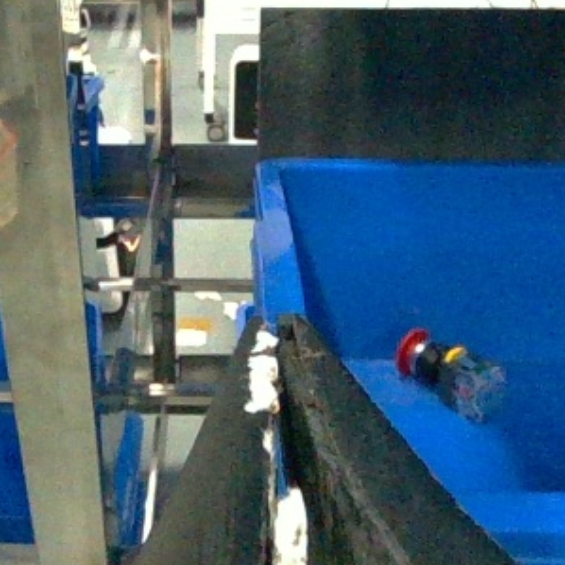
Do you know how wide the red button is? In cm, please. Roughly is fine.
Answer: 4 cm
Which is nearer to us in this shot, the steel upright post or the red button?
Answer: It looks like the steel upright post is nearer.
